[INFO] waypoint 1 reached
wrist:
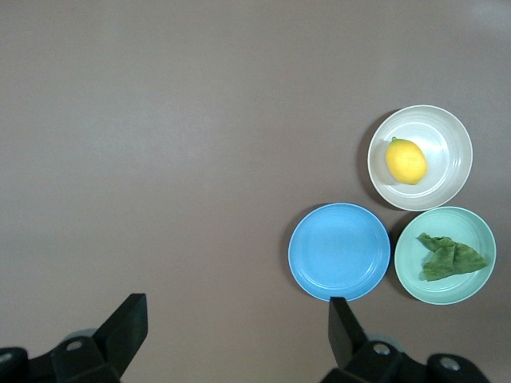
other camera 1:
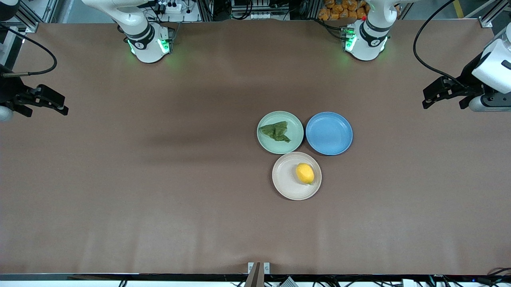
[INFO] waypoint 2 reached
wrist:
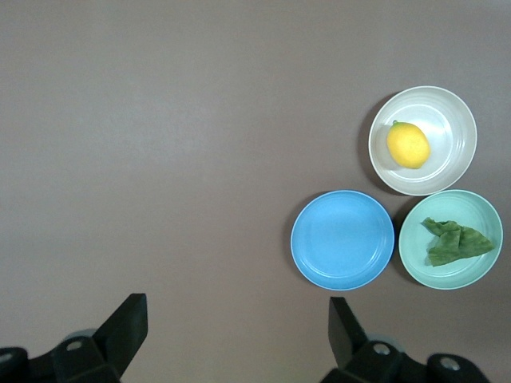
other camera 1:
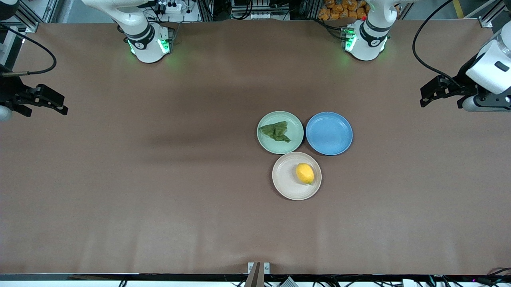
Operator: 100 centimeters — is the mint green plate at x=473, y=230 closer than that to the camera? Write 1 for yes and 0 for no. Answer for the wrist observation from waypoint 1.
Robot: 1
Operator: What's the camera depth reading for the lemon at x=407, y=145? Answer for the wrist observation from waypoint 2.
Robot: 52.3 centimeters
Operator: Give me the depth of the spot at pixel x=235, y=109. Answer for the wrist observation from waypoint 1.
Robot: 58.9 centimeters
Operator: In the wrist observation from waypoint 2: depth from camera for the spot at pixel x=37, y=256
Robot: 62.2 centimeters
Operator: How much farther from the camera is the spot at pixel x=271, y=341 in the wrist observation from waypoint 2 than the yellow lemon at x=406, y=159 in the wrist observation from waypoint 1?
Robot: 10.7 centimeters
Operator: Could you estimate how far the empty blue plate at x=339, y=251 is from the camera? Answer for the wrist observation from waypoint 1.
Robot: 61.4 centimeters
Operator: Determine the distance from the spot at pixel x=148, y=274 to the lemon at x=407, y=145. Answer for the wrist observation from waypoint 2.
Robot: 54.6 centimeters
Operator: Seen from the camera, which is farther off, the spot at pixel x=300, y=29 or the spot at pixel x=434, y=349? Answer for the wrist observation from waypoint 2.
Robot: the spot at pixel x=434, y=349
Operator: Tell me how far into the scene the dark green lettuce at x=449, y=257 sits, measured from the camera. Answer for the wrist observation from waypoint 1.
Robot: 59.8 centimeters
